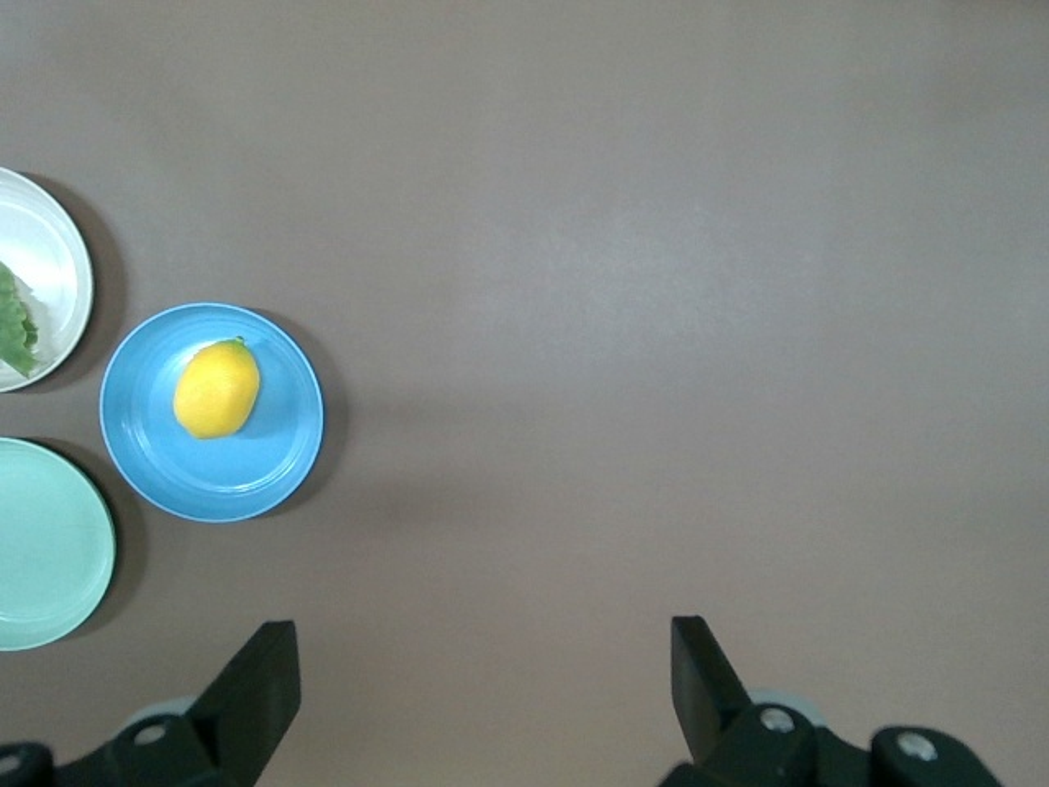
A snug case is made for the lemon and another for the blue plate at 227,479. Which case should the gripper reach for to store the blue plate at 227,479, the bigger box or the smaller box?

The bigger box

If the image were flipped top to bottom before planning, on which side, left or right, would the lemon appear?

Left

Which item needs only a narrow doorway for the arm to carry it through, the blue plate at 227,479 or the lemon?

The lemon

